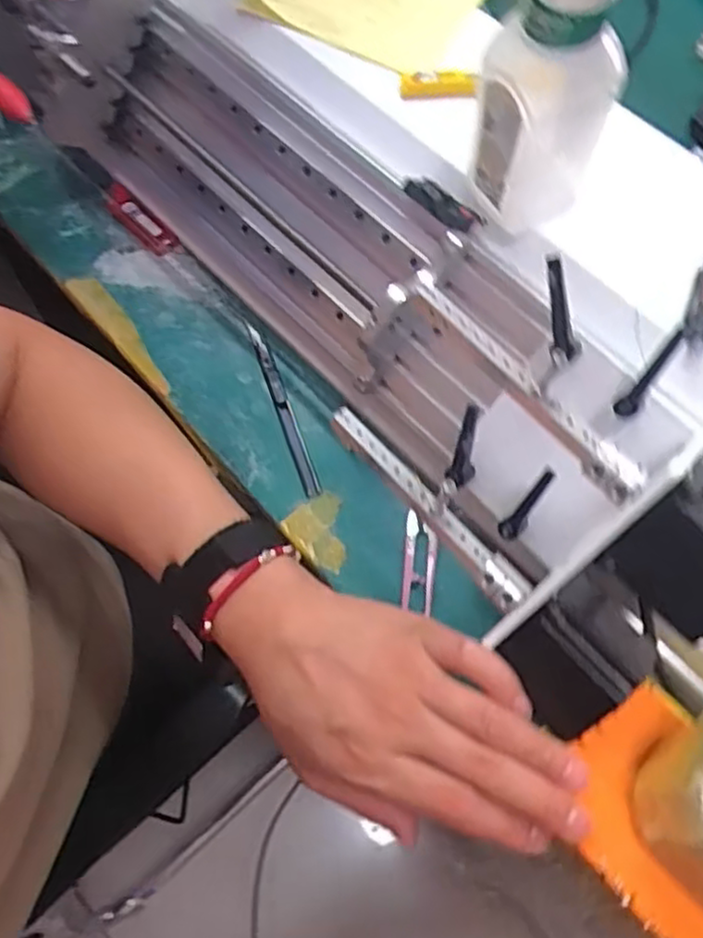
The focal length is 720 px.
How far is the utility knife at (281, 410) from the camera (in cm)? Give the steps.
Edges: (253, 326), (315, 498)
Actual size parallel to the image plane ~ 13.6 cm
Apparent size = sqrt((315 - 253)**2 + (498 - 326)**2) = 183 px
Depth = focal length * actual size / apparent size = 720 * 13.6 / 183 = 53.5 cm
